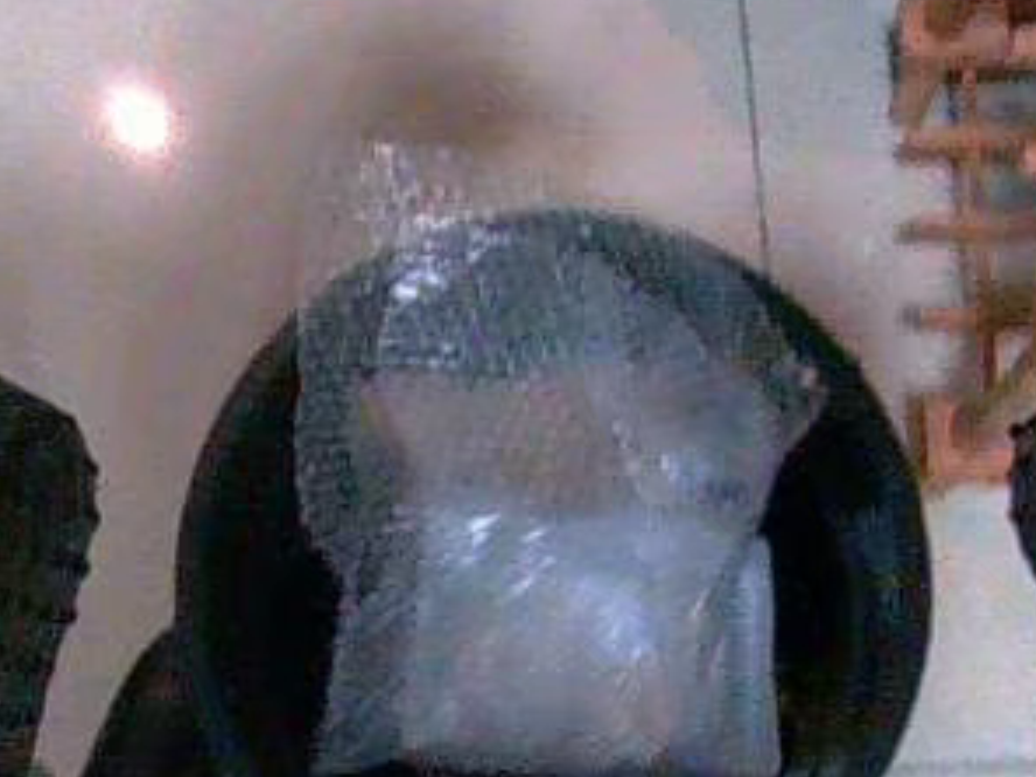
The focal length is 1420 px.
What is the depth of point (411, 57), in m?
0.758
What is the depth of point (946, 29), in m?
0.636
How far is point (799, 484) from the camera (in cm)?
52.3
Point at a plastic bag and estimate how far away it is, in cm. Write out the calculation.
Location: (554, 407)
Opposite edges: (514, 776), (575, 216)
Size in the image = √((575 − 514)² + (776 − 216)²) = 563 px
Physical size ≈ 21.1 cm
Distance = focal length × physical size ÷ size in the image = 1420 × 21.1 ÷ 563 = 53.2 cm
